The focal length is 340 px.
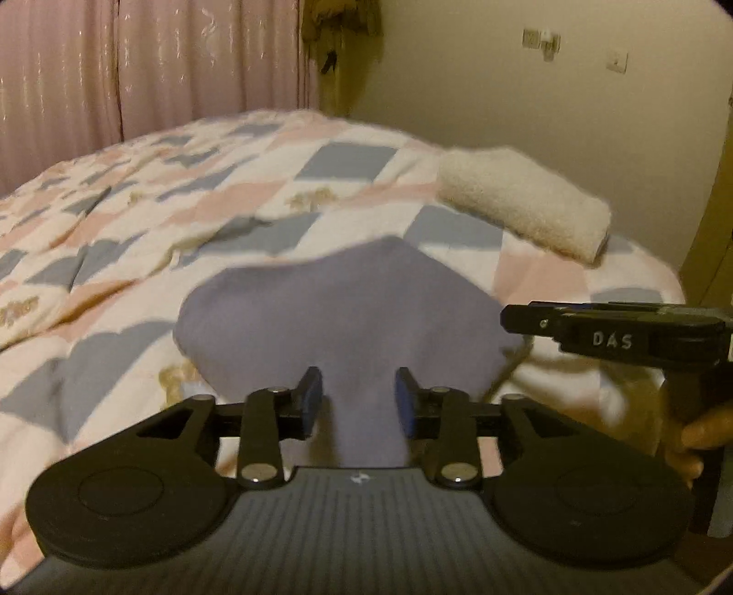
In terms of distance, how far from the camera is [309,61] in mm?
1618

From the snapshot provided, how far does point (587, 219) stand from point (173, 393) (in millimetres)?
479

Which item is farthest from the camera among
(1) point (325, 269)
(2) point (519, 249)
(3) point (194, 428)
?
(2) point (519, 249)

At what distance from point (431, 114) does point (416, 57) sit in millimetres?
329

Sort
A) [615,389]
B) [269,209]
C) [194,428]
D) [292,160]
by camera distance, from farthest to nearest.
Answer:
[292,160], [269,209], [615,389], [194,428]

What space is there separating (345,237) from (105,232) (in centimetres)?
38.4

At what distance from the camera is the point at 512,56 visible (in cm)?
107.9

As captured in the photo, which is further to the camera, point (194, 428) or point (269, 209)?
point (269, 209)

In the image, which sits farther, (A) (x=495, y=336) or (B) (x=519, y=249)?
(B) (x=519, y=249)

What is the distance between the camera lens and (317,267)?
0.28 meters

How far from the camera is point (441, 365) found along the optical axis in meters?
0.22

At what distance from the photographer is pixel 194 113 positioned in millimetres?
1425

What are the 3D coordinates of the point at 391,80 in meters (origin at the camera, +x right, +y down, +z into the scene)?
(0.176, -1.184, 1.665)

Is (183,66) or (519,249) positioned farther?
(183,66)

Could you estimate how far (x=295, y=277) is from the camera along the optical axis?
0.26 meters

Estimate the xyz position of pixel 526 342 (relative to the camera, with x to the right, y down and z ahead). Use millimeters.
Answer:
(128, 40, 242)

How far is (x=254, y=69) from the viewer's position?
4.963ft

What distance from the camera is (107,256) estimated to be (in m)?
0.37

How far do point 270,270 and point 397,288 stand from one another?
101mm

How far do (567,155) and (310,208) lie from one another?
3.826ft

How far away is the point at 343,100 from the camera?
6.108 ft

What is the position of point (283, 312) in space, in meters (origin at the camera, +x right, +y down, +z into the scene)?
(-0.054, 0.015, 0.238)

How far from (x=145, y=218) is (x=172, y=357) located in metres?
0.34
